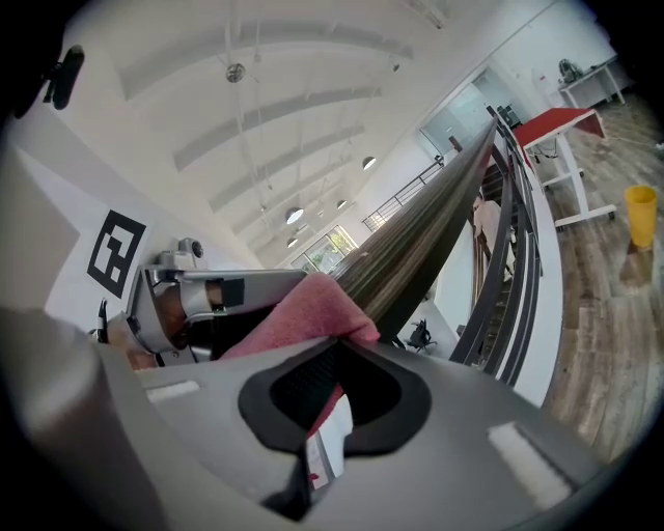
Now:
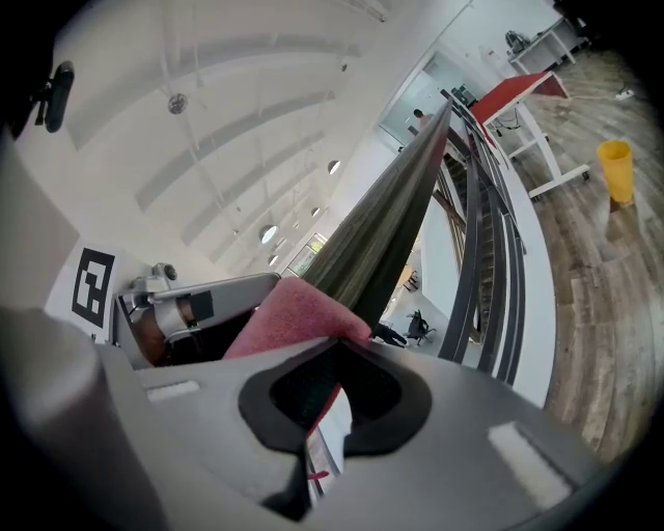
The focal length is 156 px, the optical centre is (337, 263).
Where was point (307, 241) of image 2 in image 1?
[328, 231]
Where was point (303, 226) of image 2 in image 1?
[327, 216]
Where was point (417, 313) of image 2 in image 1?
[423, 322]
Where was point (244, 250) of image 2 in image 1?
[266, 228]
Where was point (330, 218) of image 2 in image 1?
[355, 213]
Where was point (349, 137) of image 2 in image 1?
[388, 136]
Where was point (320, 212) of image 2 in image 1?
[345, 205]
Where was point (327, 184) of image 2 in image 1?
[358, 178]
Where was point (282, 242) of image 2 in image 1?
[304, 227]
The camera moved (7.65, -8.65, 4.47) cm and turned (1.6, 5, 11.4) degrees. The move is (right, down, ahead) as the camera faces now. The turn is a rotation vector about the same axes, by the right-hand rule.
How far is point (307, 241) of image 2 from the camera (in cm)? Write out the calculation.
Match in image 1: (328, 231)
Lens distortion: small
With the camera's turn undone = (328, 231) rotated by (-1.6, -5, -11.4) degrees = (309, 239)
Parallax in x = 309 - 307 = 2 px, too small to triangulate
Depth by eye: about 647.6 cm
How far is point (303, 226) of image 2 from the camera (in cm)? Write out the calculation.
Match in image 1: (327, 216)
Lens distortion: small
With the camera's turn undone = (327, 216) rotated by (-1.6, -5, -11.4) degrees = (305, 224)
Parallax in x = 305 - 303 = 2 px, too small to triangulate
Depth by eye: about 590.6 cm
